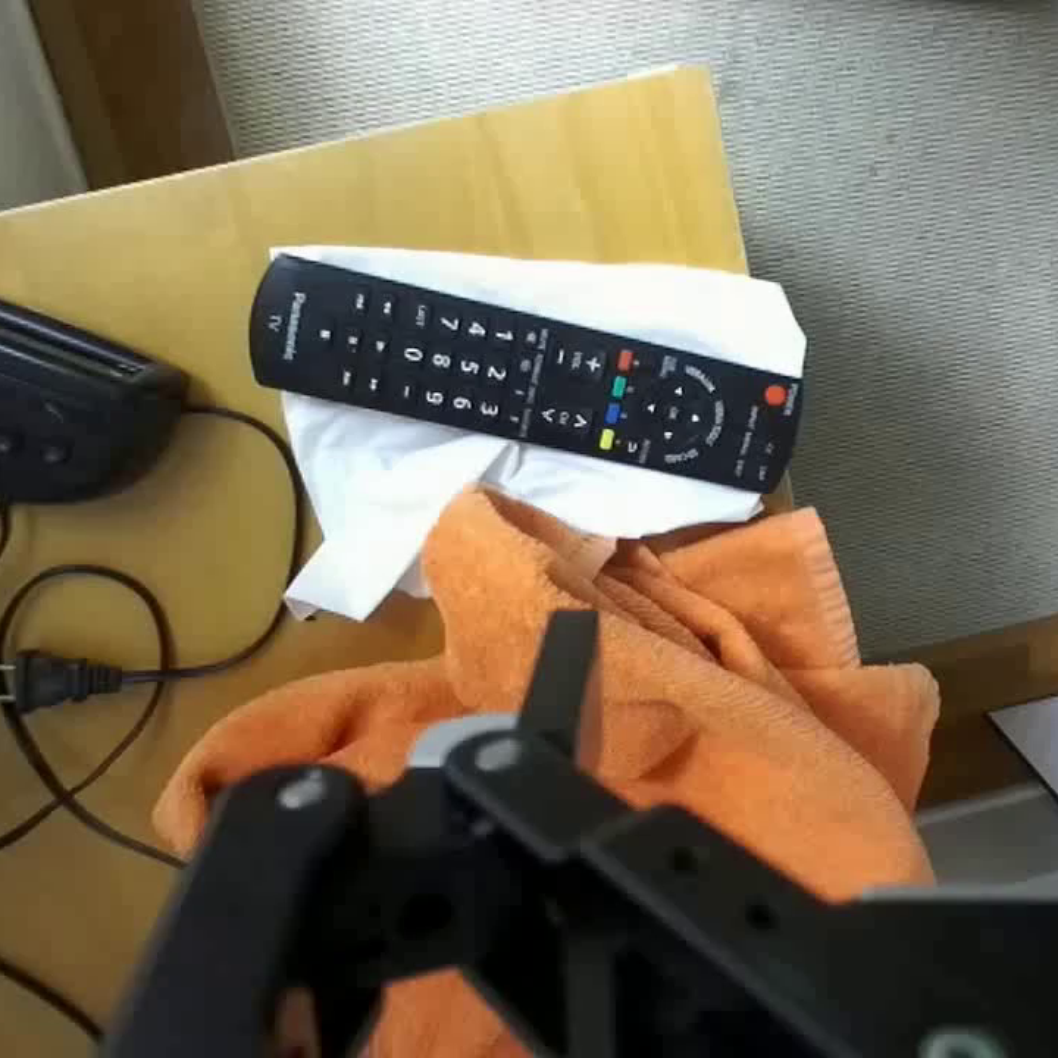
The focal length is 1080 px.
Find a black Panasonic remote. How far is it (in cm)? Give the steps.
Position in the image: (371, 343)
Endpoints: (252, 315), (793, 440)
Size in the image = √((793 - 252)² + (440 - 315)²) = 555 px
Physical size ≈ 21.0 cm
Distance = focal length × physical size / size in the image = 1080 × 21.0 / 555 = 40.9 cm
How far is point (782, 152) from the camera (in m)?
1.19
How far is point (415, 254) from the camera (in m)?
0.41
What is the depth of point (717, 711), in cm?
36.2
